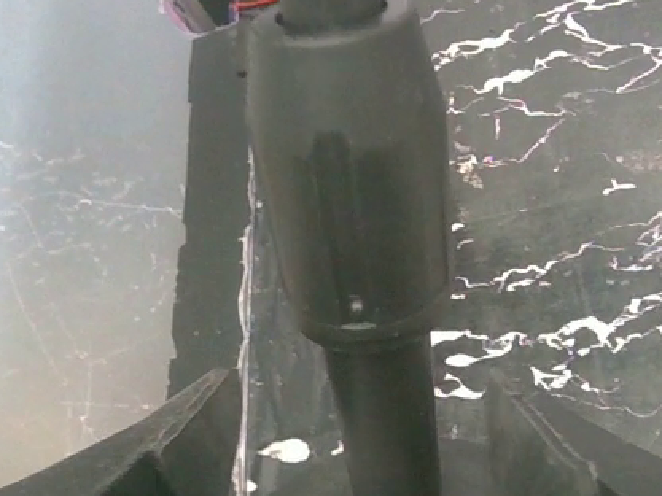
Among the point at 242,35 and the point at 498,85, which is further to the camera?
the point at 242,35

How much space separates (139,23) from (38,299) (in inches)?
9.95

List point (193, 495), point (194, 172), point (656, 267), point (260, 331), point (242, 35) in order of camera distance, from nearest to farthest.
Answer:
point (193, 495)
point (656, 267)
point (260, 331)
point (194, 172)
point (242, 35)

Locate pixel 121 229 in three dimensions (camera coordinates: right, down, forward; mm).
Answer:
(-149, -12, 507)

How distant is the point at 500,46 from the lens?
44.1 cm

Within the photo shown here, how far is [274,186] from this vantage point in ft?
0.268

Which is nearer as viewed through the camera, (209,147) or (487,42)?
(487,42)

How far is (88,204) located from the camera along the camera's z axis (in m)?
0.534

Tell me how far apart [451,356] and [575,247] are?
0.089 metres

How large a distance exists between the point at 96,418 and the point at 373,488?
0.370 metres

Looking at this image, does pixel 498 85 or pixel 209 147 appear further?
pixel 209 147

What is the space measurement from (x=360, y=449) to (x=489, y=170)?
12.55 inches

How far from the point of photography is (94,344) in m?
0.470

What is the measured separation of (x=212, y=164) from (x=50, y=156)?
0.545ft

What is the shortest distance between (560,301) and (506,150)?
0.102m

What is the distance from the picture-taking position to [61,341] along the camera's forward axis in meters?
0.483

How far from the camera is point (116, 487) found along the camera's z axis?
82mm

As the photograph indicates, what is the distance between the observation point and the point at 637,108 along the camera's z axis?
383 mm

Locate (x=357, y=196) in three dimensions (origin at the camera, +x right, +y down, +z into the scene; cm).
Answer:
(0.3, -0.6, 7.9)

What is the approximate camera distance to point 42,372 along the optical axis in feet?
1.568

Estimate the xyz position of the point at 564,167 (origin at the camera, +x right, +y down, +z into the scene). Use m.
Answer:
(0.132, -0.045, 0.386)

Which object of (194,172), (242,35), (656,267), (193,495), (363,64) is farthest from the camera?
(242,35)

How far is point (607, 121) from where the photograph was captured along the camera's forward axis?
15.26 inches
